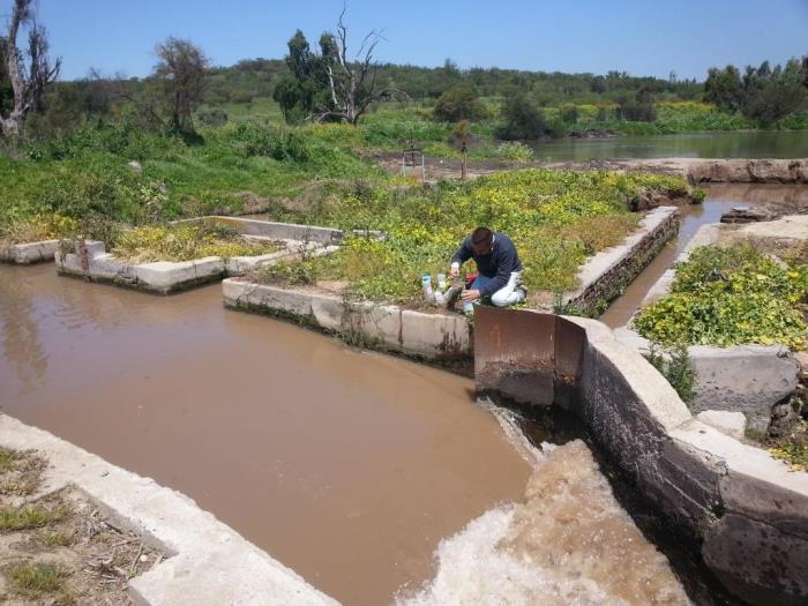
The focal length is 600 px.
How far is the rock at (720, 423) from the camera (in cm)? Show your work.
Edge pixels: (696, 414), (745, 435)
Physical size ≈ 34.7 cm
Size in the image = sqrt((745 - 696)^2 + (435 - 414)^2) = 53 px
Distance = focal length * physical size / size in the image = 600 * 34.7 / 53 = 392.8 cm
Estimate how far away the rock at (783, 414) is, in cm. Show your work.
Edge pixels: (786, 398), (786, 435)
Physical size ≈ 28.4 cm
Size in the image = 435 - 398 = 37 px
Distance = focal length * physical size / size in the image = 600 * 28.4 / 37 = 460.5 cm
